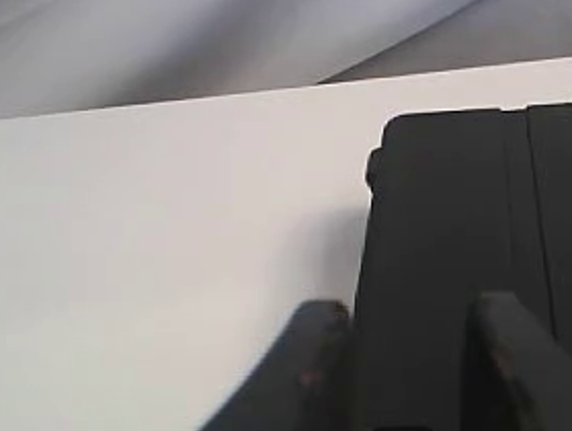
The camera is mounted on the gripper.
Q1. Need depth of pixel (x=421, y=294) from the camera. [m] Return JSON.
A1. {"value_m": 0.373}

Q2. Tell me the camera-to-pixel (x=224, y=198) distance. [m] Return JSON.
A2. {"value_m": 0.585}

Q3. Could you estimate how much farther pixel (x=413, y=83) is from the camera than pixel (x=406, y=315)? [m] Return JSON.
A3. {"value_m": 0.317}

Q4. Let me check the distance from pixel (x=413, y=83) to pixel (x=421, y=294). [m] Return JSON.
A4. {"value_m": 0.332}

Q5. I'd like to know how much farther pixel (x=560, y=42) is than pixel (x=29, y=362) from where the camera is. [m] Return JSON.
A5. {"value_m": 0.463}

